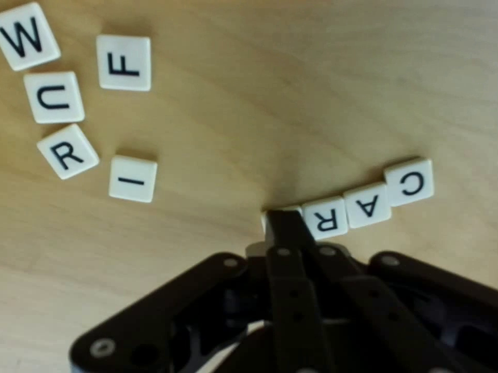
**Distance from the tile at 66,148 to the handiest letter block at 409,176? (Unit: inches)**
~5.7 in

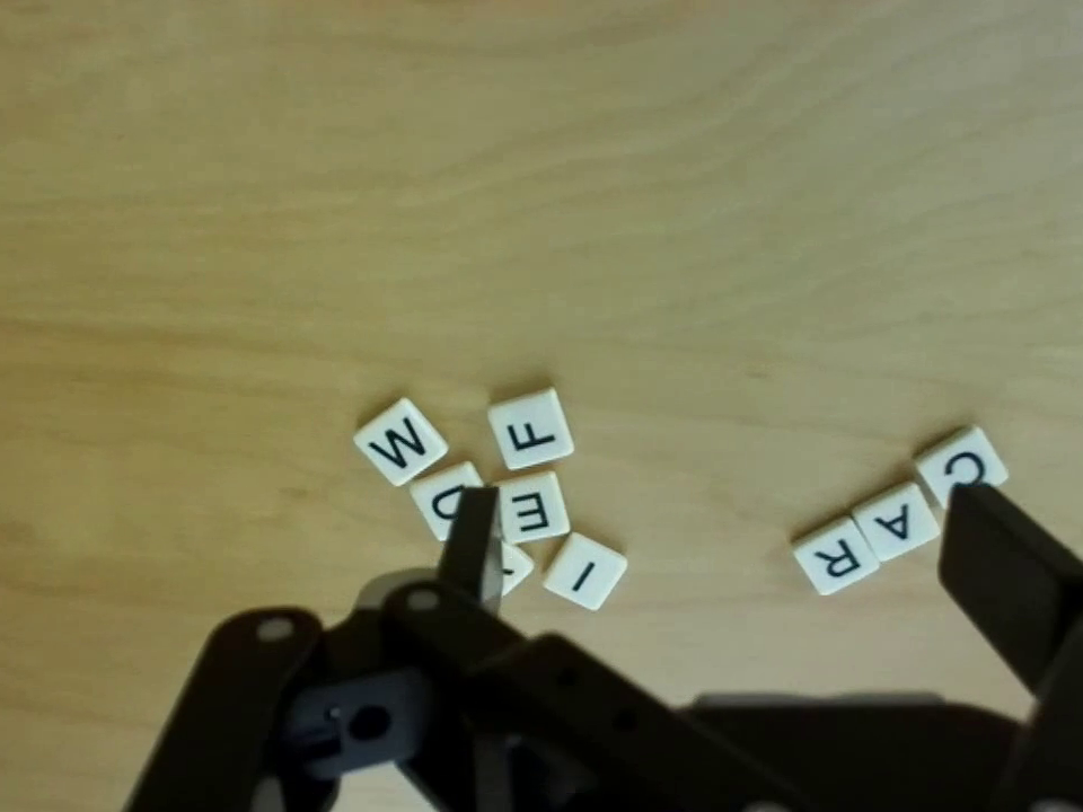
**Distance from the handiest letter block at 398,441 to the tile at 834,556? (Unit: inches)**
~4.9 in

